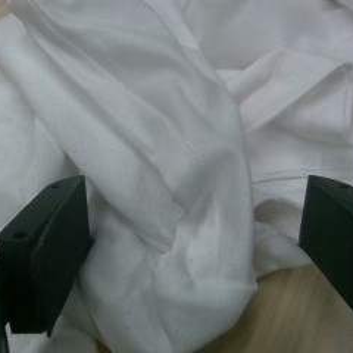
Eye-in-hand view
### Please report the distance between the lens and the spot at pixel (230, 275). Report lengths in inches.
3 in

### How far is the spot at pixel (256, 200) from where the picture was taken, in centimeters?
10 cm

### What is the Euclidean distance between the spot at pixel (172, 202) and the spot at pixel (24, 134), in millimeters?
60 mm

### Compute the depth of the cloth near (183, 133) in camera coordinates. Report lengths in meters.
0.09 m

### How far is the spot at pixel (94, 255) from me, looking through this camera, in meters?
0.09 m

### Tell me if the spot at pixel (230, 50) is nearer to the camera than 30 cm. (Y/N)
Y

